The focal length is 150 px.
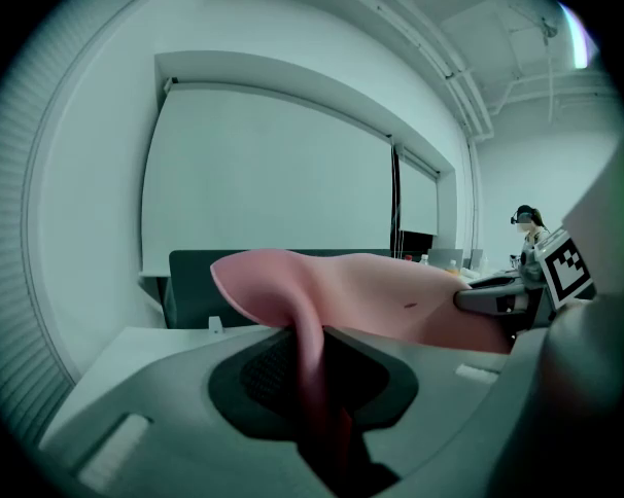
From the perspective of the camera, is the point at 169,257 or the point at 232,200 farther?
the point at 232,200

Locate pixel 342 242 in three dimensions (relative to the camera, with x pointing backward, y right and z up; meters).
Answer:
(-0.767, 0.151, 0.034)

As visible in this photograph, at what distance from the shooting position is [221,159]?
492 millimetres

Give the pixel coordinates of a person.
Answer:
[529, 227]

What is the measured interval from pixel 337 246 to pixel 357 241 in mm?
135

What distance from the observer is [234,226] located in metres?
0.55

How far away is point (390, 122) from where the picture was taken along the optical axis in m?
0.73

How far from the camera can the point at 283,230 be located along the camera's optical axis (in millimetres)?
633

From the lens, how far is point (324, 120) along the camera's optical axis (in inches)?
25.31

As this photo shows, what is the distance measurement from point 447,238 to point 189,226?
75.69 inches

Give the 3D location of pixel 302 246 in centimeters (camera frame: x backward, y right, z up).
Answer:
(-67.8, -4.3, 1.1)

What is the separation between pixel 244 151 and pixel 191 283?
510 millimetres

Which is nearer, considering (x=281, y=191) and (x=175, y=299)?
(x=175, y=299)

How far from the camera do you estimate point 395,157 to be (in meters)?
0.98

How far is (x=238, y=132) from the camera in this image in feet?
1.63

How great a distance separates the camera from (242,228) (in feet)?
1.85

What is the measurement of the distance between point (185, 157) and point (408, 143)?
1.32 meters

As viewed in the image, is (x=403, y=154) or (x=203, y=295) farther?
(x=403, y=154)
